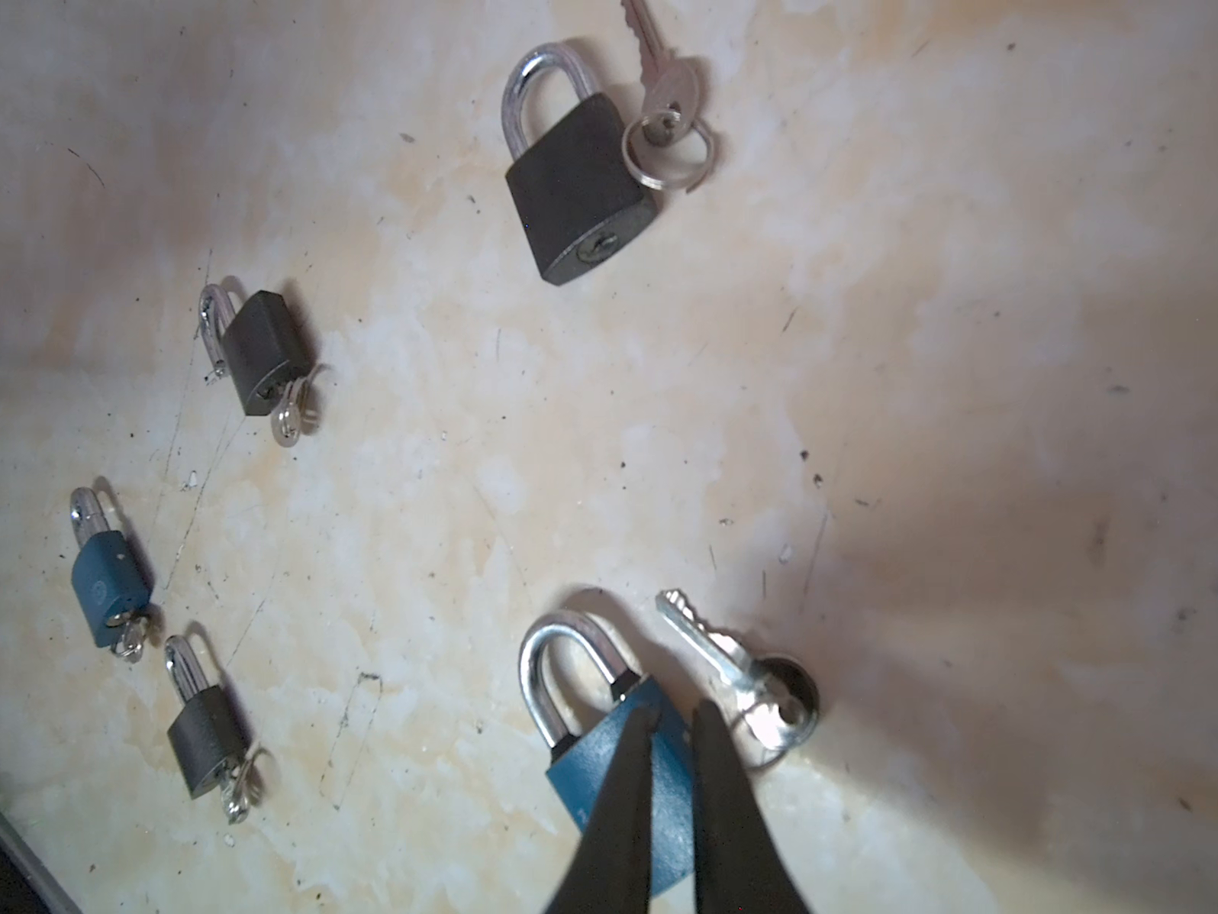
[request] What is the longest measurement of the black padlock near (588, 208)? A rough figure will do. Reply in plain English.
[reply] Physically, the black padlock near (588, 208) is about 6 centimetres in length.
